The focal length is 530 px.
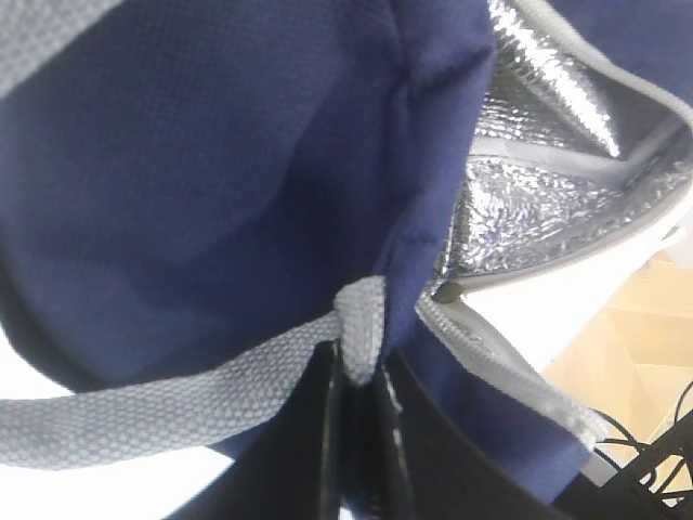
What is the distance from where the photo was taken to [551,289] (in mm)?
342

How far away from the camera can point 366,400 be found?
103 millimetres

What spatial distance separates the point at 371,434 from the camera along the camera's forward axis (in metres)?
0.10

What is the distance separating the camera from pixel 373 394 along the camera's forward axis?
0.10m

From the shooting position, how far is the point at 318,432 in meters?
0.08

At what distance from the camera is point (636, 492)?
1.856 feet

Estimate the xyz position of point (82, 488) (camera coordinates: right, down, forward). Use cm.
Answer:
(-11.7, 10.9, 23.9)

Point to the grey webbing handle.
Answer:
[161, 405]

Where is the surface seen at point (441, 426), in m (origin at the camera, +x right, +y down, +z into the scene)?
(0.015, 0.029, 0.083)

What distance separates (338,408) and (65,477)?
0.20 meters

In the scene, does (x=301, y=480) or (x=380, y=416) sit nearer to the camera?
(x=301, y=480)

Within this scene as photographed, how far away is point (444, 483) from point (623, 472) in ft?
2.06

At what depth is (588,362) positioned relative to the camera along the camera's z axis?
119.8 centimetres

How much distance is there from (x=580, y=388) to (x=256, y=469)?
126.6cm

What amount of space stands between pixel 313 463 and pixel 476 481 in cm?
2.1

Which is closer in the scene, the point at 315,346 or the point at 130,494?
the point at 315,346

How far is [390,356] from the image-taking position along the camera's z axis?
108 millimetres

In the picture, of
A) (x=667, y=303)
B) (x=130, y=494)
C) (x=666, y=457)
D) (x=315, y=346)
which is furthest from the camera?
(x=667, y=303)
